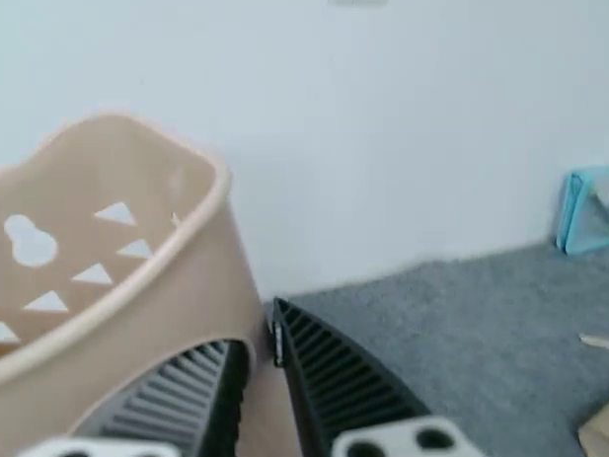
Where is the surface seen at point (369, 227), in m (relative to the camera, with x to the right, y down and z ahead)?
(0.080, -0.001, 0.547)

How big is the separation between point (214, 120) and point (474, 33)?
27.1cm

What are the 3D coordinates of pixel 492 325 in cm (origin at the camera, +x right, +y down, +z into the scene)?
(21.6, 11.2, 51.7)

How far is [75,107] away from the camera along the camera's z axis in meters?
0.39

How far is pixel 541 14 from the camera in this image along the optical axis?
1.480 feet

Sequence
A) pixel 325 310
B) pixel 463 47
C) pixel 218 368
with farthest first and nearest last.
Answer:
pixel 325 310 > pixel 463 47 > pixel 218 368

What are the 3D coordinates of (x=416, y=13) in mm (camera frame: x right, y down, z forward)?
(105, -202, 420)

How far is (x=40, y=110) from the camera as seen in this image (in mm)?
383

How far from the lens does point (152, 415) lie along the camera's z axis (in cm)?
8.3

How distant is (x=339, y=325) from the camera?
1.704 ft

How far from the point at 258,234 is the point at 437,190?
224 millimetres

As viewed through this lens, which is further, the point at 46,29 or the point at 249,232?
the point at 249,232

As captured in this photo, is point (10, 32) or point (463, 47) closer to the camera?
point (10, 32)

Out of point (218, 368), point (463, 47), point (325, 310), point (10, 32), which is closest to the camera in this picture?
point (218, 368)

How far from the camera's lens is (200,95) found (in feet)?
1.35

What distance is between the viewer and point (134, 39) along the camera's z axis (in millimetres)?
373

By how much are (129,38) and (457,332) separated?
444 millimetres

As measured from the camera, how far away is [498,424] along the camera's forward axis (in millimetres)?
425

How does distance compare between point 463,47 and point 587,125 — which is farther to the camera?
point 587,125

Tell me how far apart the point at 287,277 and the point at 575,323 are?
0.34 meters

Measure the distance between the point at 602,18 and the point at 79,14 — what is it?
51.0 cm

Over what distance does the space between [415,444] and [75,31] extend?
400mm

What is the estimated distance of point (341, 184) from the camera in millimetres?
503
